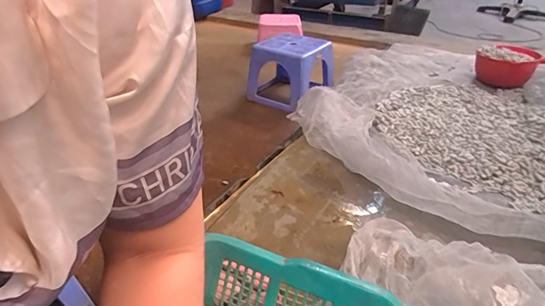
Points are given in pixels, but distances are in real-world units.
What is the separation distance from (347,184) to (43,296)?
2.226ft

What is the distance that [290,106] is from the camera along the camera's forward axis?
1.326 m

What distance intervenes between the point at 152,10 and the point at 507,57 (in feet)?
4.089

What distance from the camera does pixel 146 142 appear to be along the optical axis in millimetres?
237

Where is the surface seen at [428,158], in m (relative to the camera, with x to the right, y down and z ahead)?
(0.345, 0.012, 0.837)

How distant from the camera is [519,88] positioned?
3.876ft

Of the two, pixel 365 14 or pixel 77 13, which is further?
pixel 365 14

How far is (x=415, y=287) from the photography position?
0.483 metres

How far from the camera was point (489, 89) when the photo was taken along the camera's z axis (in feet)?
3.968

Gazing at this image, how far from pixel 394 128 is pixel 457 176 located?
0.204 m

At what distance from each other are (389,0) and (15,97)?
230.8 cm

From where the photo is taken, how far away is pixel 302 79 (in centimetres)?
127.8

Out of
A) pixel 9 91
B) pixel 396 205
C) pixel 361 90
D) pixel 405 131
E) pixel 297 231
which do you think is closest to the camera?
pixel 9 91

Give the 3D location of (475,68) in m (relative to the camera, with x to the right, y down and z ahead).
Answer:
(0.679, -0.283, 1.267)

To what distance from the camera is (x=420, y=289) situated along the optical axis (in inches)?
19.03

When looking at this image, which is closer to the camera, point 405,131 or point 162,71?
point 162,71

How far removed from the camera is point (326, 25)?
229.6cm

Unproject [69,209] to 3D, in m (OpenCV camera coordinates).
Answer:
(-0.110, 0.030, 0.205)

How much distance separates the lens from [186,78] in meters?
0.247

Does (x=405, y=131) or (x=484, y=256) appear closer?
(x=484, y=256)

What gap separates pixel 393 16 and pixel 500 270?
1926 mm

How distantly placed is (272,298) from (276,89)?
1.142 metres

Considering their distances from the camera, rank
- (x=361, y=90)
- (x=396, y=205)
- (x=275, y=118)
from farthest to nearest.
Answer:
(x=275, y=118)
(x=361, y=90)
(x=396, y=205)
